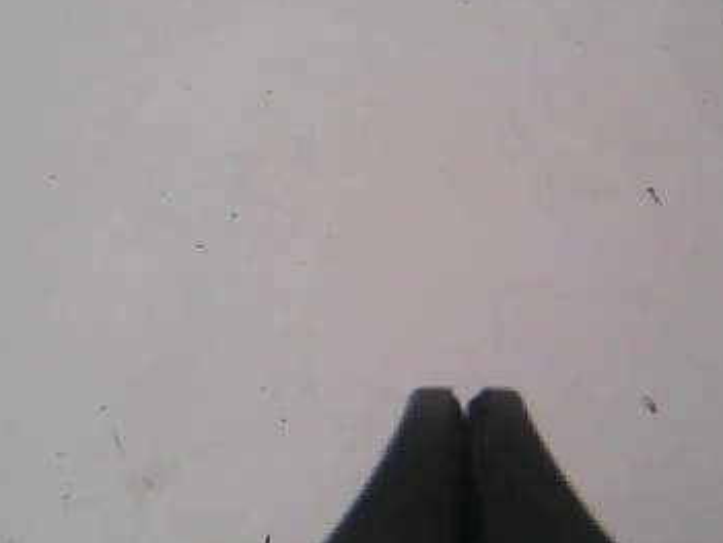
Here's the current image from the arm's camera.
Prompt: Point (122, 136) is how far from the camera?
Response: 34.6 cm.

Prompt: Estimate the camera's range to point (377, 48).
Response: 36.0 cm.

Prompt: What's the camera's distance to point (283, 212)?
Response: 30.7 cm.

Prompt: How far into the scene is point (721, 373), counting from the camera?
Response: 24.1 cm.

